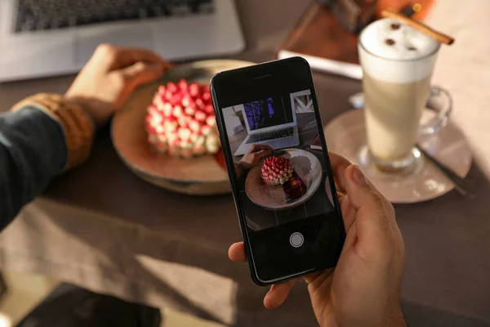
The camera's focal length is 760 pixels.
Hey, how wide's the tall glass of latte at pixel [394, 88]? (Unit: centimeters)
7.3cm
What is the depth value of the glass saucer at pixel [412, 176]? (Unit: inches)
27.1in
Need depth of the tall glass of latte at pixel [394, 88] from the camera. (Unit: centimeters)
65.9cm
